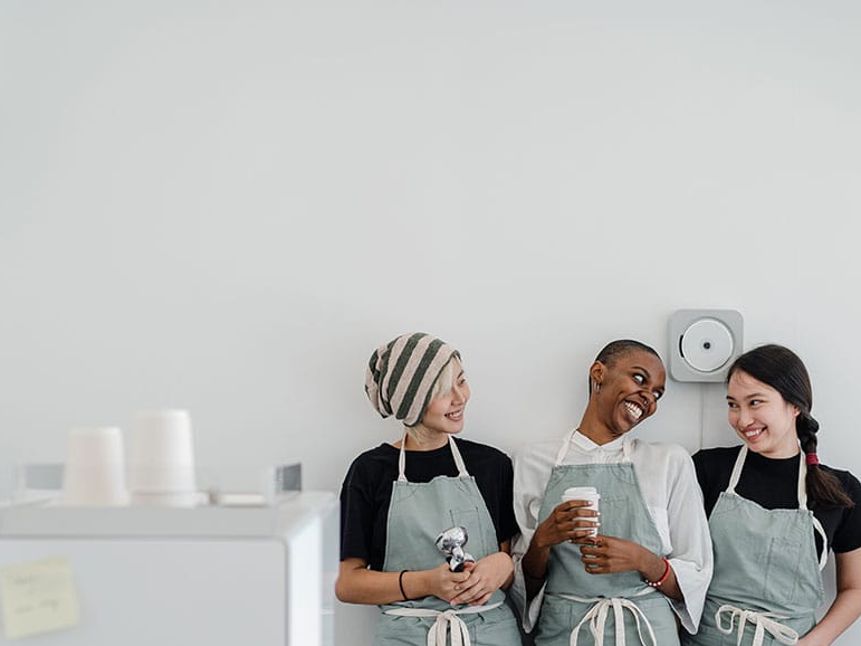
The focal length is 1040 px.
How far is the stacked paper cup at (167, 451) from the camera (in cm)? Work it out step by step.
Edge pixels: (163, 410), (163, 503)
Actual size ≈ 11.9 cm
Size in the image = 503 − 410 = 93 px
Distance from the camera = focal length × actual size / size in the image = 1040 × 11.9 / 93 = 133.1 cm
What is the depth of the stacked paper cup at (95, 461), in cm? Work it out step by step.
Edge pixels: (95, 426), (95, 505)
Actual size ≈ 10.2 cm
Size in the image = 505 − 426 = 79 px
Distance from the camera = focal length × actual size / size in the image = 1040 × 10.2 / 79 = 134.3 cm
